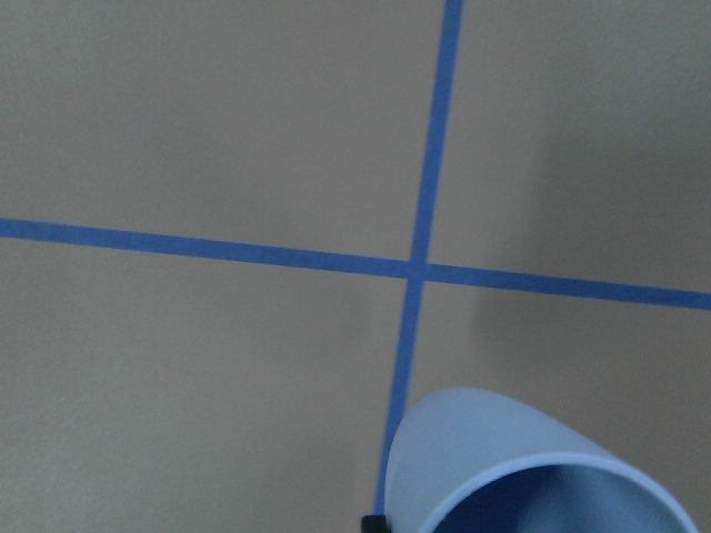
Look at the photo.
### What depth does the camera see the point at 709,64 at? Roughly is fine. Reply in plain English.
It's about 0.29 metres away.

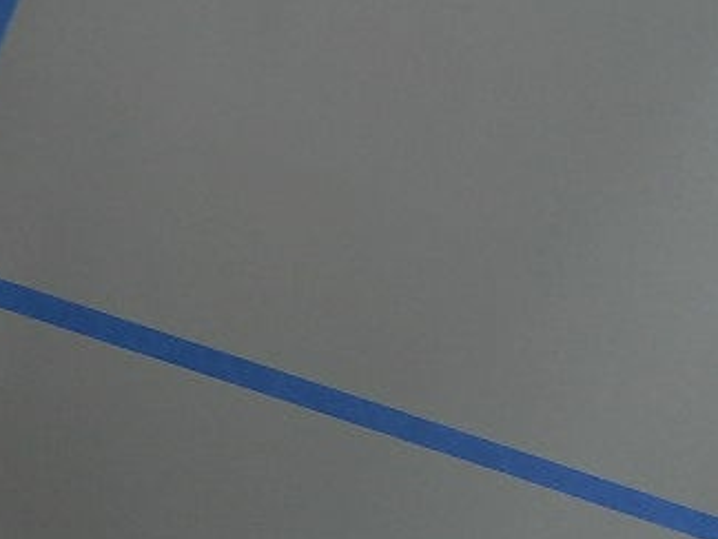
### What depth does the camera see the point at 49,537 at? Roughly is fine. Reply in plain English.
It's about 0.39 metres away.

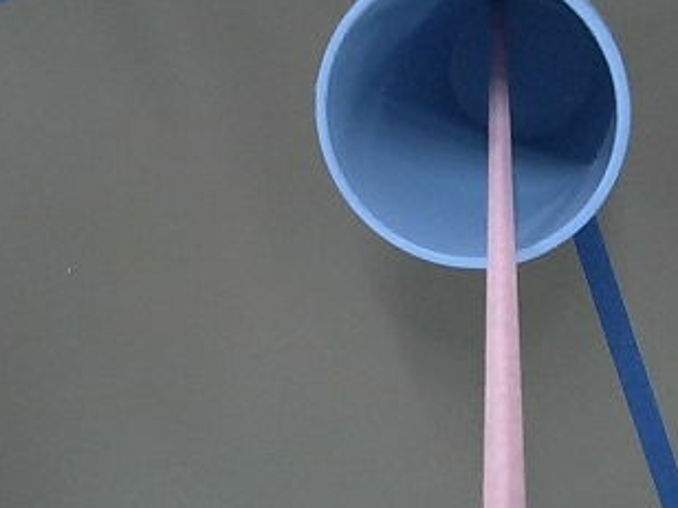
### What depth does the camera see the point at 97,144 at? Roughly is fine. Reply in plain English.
It's about 0.41 metres away.

